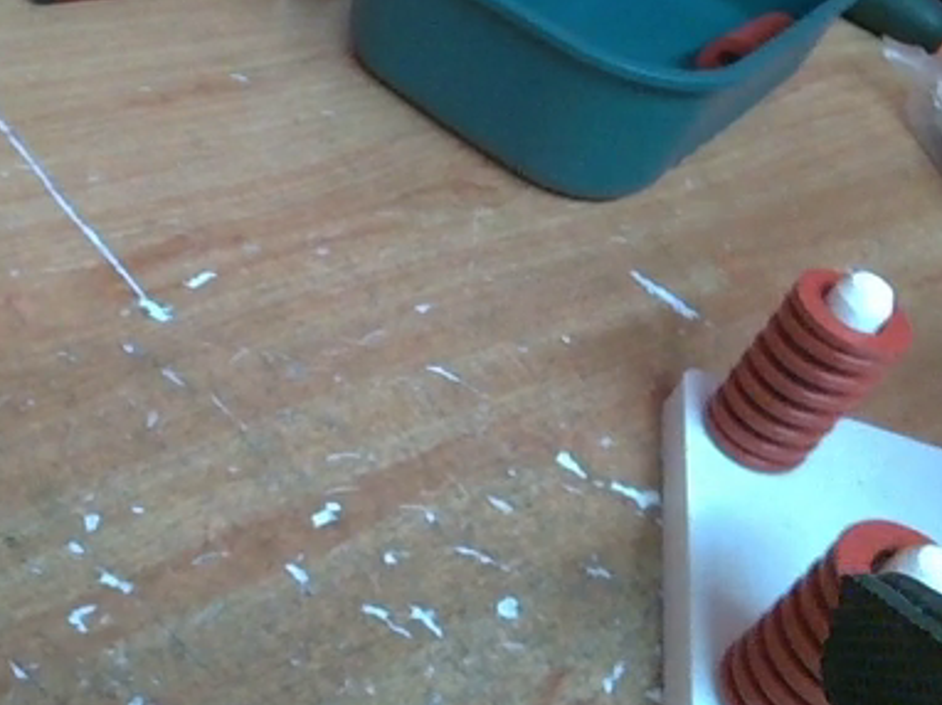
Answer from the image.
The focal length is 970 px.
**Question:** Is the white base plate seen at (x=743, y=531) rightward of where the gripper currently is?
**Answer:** Yep.

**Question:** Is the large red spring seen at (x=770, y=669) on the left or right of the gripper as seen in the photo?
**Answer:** right

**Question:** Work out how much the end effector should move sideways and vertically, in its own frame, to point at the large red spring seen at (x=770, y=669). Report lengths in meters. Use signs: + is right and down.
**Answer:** (0.082, 0.082)

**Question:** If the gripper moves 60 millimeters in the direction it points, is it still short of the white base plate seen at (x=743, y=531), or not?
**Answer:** Yep.

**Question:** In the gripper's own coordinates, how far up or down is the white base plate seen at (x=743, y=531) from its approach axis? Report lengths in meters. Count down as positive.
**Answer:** 0.091

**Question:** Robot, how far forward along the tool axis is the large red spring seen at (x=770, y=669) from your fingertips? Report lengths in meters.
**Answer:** 0.070

